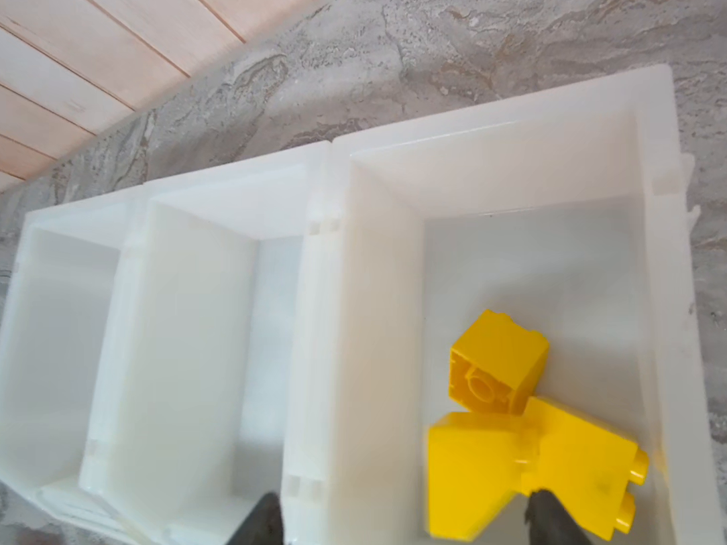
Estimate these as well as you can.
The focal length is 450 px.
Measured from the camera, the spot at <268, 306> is 287 mm away.
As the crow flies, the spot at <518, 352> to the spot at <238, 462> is 181 mm.
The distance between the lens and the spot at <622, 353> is 179 mm.
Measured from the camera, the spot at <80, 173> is 451 mm away.
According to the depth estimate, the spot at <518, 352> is 182 mm from the camera.
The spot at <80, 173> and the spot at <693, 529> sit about 512 mm from each other.
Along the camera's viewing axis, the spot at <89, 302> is 334 mm out.
